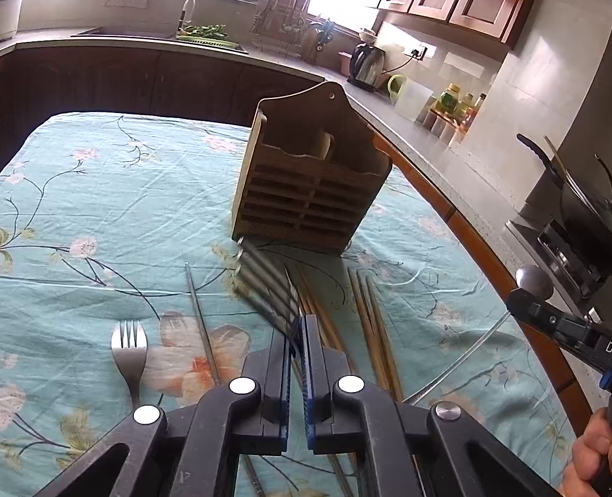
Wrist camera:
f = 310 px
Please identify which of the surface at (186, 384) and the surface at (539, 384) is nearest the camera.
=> surface at (186, 384)
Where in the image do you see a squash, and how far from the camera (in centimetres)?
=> Not found
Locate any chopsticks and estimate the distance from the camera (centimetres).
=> (368, 328), 33 cm
